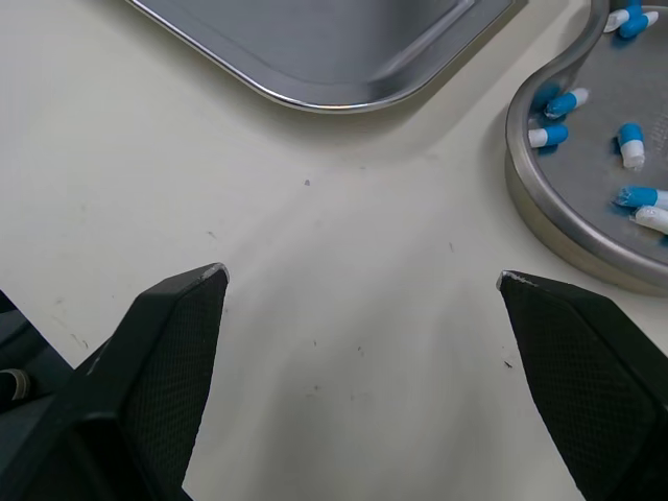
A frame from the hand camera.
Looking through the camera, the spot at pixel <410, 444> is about 12.1 centimetres away.
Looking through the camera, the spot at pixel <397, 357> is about 13.1 centimetres away.
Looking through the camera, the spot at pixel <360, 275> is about 14.3 centimetres away.
